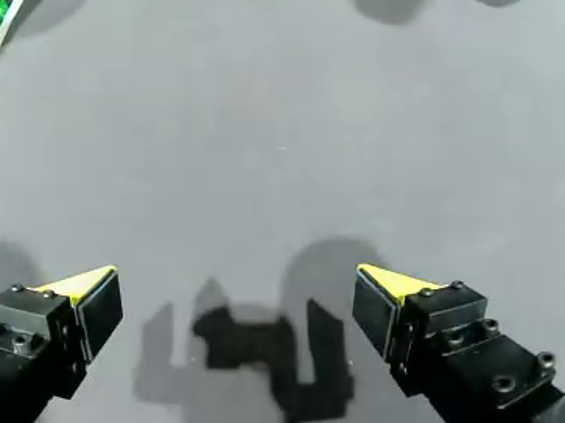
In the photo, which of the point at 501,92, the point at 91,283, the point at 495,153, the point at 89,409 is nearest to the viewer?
the point at 91,283

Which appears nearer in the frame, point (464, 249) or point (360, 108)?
point (464, 249)

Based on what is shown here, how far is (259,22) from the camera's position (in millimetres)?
282

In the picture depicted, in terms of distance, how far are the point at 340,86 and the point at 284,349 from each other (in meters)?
0.204

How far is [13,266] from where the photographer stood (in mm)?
205

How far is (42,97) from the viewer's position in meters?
0.258

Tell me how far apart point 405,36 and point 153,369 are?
35.6 cm

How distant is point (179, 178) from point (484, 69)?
1.011 ft

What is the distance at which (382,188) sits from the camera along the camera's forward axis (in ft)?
0.752

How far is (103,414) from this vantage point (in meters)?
0.175

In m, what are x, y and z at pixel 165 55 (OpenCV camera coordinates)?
(-0.108, -0.146, 0.270)

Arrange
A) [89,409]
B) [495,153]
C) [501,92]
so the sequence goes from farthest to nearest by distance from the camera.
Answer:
1. [501,92]
2. [495,153]
3. [89,409]

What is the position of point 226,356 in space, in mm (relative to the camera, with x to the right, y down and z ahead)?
(-32, 94, 194)

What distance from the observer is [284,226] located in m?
0.221

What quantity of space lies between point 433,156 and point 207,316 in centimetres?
20.0

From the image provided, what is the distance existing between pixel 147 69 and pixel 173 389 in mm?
269

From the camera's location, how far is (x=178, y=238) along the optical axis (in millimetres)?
217

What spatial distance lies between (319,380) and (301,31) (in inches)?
11.37

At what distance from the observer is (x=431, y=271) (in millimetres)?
211

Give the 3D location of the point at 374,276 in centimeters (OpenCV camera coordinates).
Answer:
(3.0, 2.2, 10.4)

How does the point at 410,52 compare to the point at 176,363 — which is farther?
the point at 410,52

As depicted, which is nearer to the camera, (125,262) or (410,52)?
(125,262)

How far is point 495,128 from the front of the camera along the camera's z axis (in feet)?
0.805
